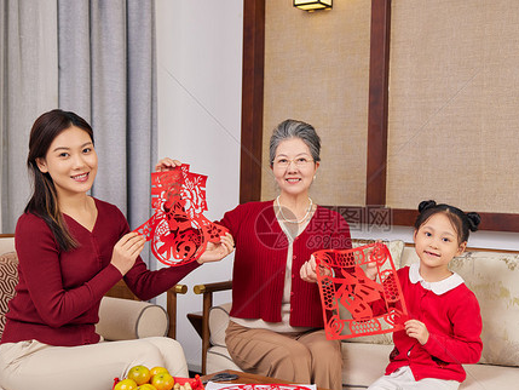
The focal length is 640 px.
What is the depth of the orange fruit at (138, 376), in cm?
157.0
